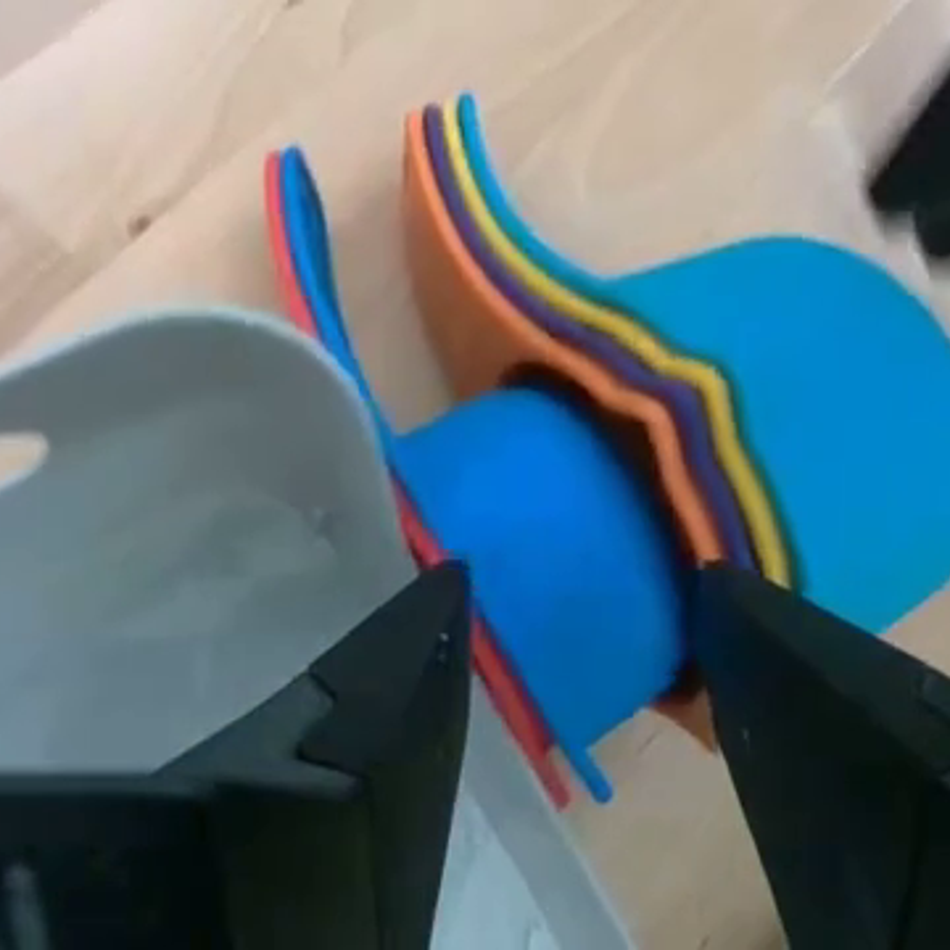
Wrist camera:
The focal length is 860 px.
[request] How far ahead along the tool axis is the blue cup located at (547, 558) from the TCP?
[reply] 1.6 cm
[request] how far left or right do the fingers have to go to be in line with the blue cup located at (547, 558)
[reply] left 0.5 cm
